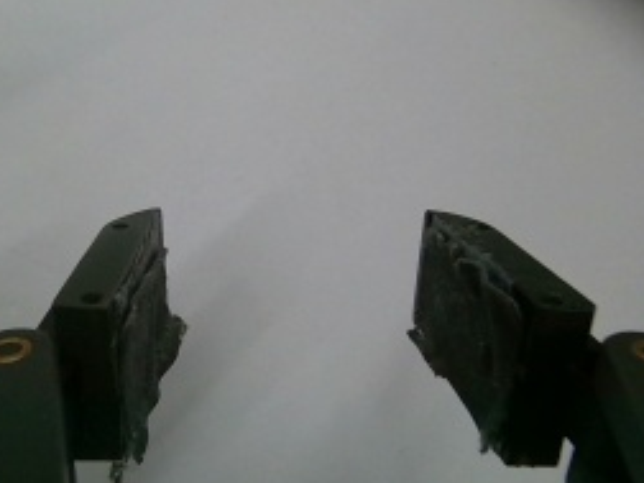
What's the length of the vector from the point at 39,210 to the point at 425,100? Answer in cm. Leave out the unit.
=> 14.3
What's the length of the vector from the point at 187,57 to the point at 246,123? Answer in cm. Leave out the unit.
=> 3.2
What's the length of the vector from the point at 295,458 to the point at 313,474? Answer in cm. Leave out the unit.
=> 0.5
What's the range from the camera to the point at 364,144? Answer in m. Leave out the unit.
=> 0.191
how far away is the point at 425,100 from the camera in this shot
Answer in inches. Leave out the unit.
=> 8.4
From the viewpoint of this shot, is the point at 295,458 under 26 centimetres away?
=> Yes
